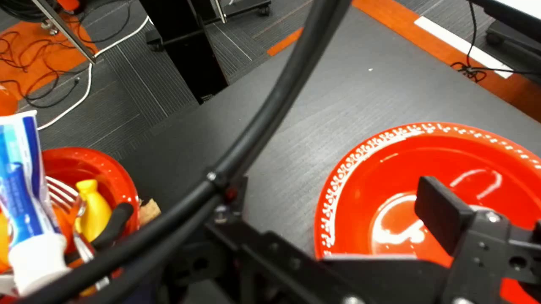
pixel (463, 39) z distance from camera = 125.5 centimetres.
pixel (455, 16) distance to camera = 131.2 centimetres.
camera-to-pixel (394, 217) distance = 26.0 centimetres.
